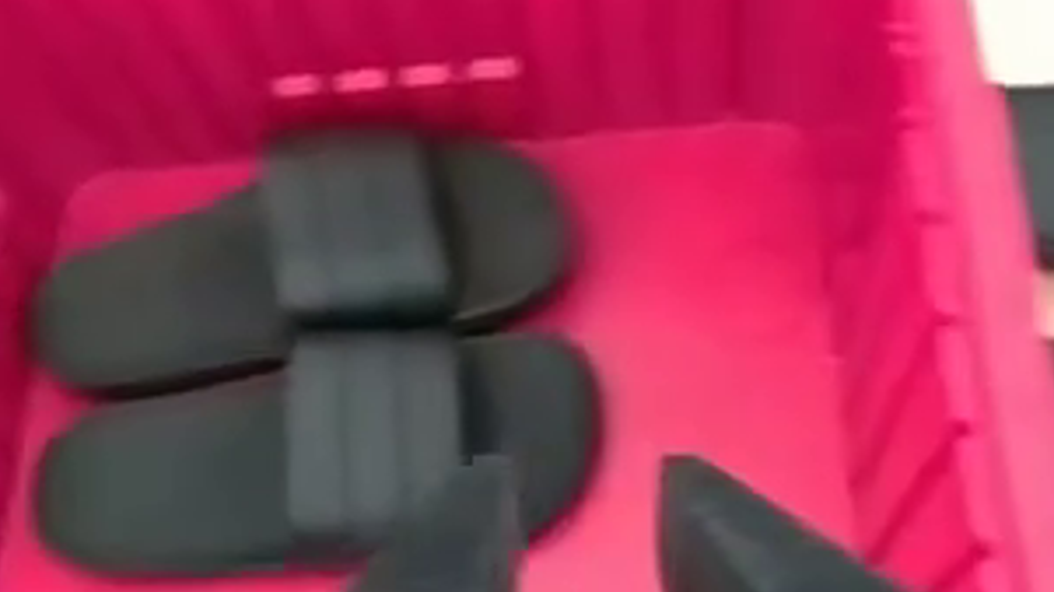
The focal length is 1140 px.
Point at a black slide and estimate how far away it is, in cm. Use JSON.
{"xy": [397, 229], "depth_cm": 51.0}
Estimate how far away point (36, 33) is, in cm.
51.6
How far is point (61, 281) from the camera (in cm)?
56.2
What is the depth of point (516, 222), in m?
0.537
